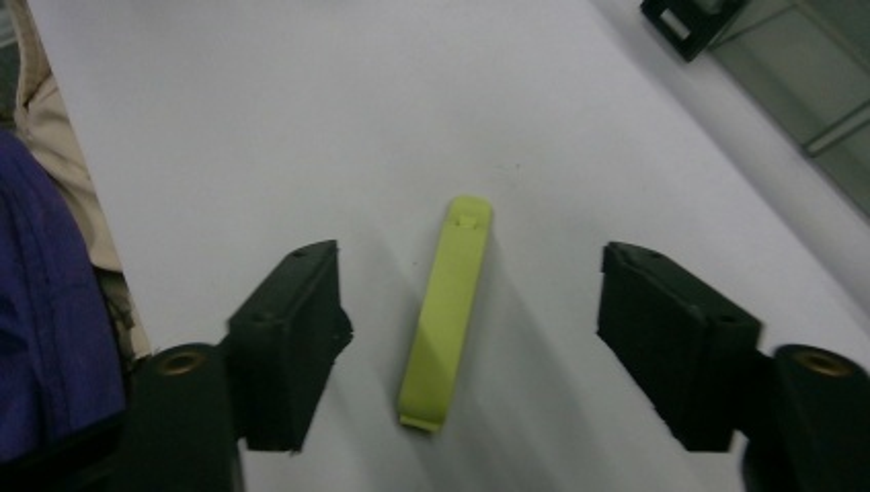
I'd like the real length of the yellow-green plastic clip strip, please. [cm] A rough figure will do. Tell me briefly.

About 7 centimeters.

